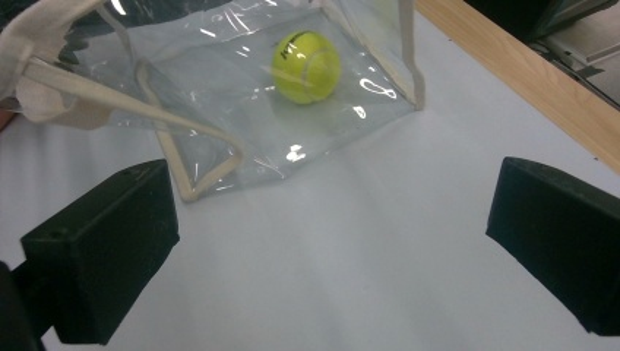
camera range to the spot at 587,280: 2.6 inches
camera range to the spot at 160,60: 14.8 inches
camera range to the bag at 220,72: 14.2 inches
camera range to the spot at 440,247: 9.9 inches
